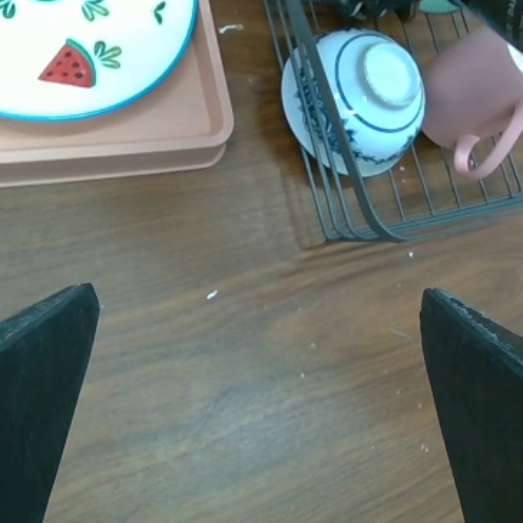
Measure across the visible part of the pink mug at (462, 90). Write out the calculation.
Real size ≈ 9.2 cm
Opposite edges: (428, 64), (519, 135)
Apparent size = √((519 - 428)² + (135 - 64)²) = 115 px
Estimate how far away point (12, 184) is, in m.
0.348
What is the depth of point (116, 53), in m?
0.366
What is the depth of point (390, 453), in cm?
41.7
